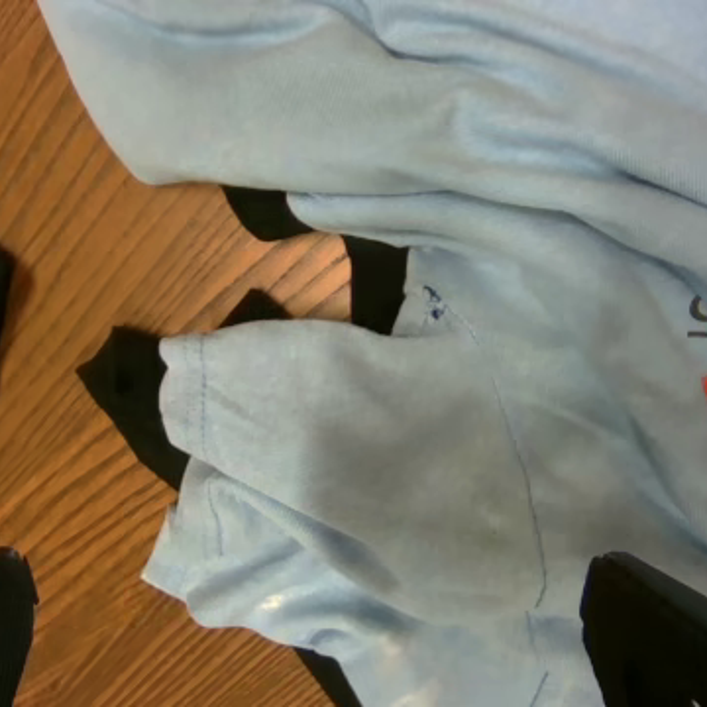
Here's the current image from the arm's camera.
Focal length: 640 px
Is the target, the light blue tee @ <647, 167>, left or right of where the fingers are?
Right.
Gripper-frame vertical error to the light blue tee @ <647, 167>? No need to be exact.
5 centimeters up.
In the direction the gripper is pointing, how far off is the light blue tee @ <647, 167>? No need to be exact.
10 centimeters.
